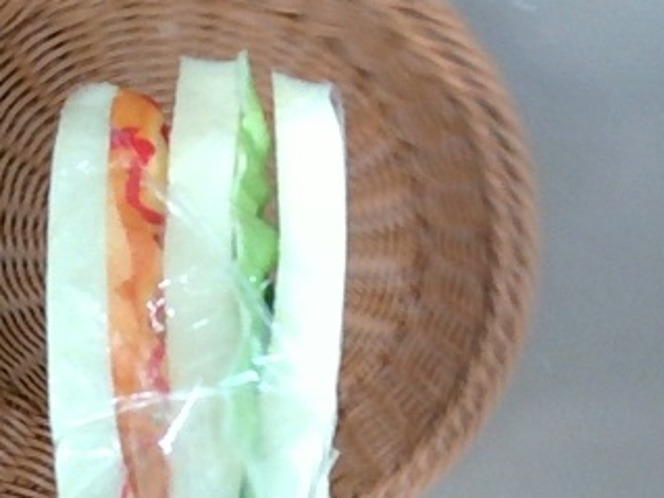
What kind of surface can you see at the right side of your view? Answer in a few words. A plain grey surface
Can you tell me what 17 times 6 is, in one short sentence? 17 times 6 is 102.
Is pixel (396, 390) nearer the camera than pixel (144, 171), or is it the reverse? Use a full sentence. When pixel (396, 390) and pixel (144, 171) are compared by distance to the camera, the closer is pixel (144, 171).
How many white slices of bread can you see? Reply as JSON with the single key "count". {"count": 3}
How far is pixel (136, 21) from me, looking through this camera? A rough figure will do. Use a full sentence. The range from the camera to pixel (136, 21) is 13 inches.
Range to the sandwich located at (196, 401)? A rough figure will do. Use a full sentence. The sandwich located at (196, 401) sits 5 inches from the camera.
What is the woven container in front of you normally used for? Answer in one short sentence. It is normally used for holding or carrying things such as food.
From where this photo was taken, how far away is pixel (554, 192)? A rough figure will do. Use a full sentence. Seen from the camera, pixel (554, 192) lies at a depth of 15 inches.
